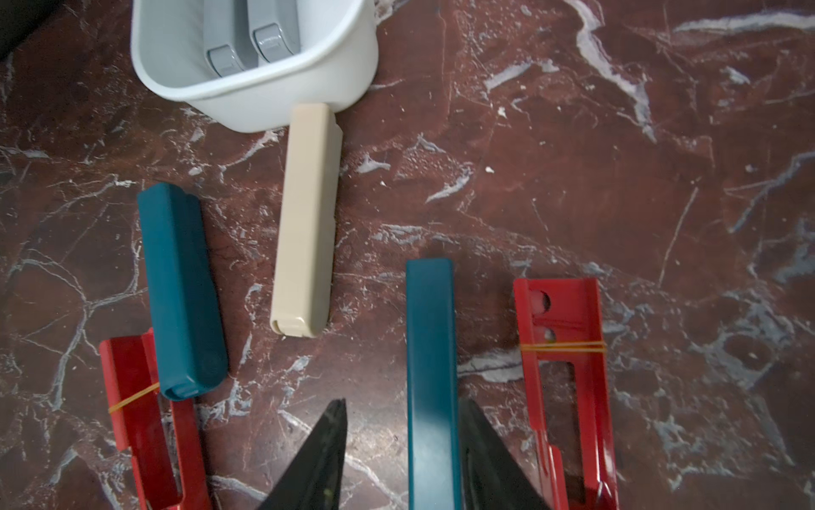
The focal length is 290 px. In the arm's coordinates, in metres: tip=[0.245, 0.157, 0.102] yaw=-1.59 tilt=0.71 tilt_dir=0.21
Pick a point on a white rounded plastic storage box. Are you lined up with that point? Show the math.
White rounded plastic storage box: at (250, 100)
Going straight down, the gripper lands at: (424, 380)
Gap right in the image ≈ -0.108 m
Gap up in the image ≈ 0.159 m
Image right, in the arm's axes = (cos(yaw), sin(yaw)) = (cos(-1.59), sin(-1.59)) = (-0.019, -1.000)
Image up, in the arm's axes = (-sin(yaw), cos(yaw)) = (1.000, -0.019)
Move = gap right · image right + gap up · image up = -0.108 · (-0.019, -1.000) + 0.159 · (1.000, -0.019) = (0.161, 0.105) m
Goal = tip + move = (0.245, 0.157) + (0.161, 0.105) = (0.406, 0.262) m
Length of the move = √(0.161² + 0.105²) = 0.192 m
Lined up (within 0.02 m)? 0.192 ≥ 0.02, so no
